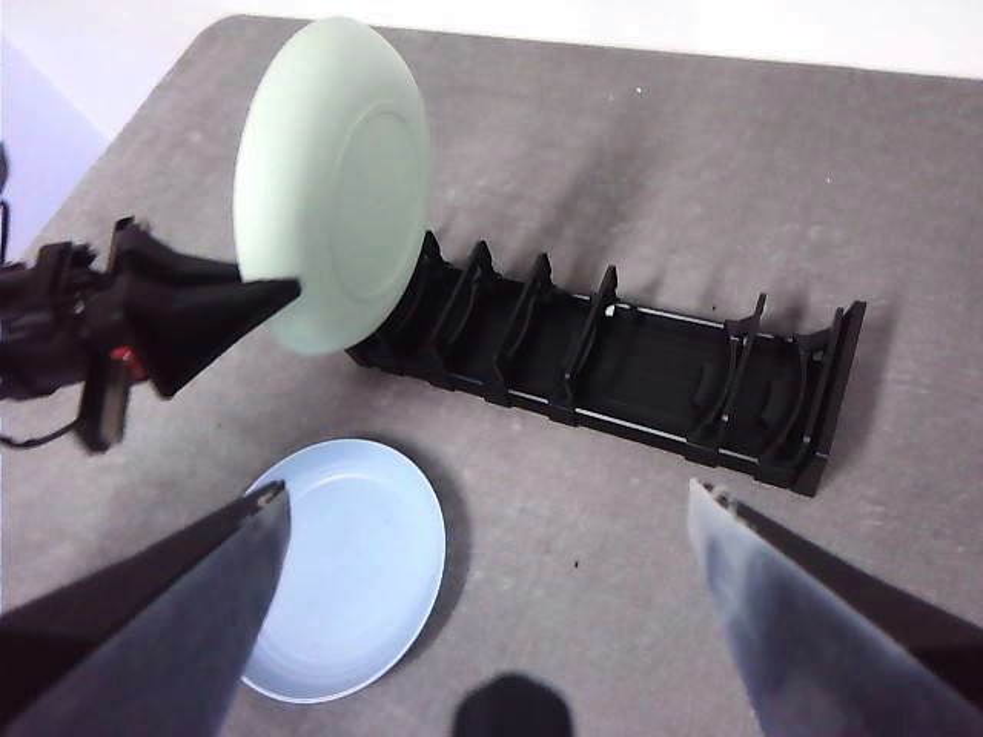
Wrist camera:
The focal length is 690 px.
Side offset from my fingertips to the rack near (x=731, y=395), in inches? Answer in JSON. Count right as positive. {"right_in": 6}
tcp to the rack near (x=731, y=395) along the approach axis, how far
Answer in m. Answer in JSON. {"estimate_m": 0.32}
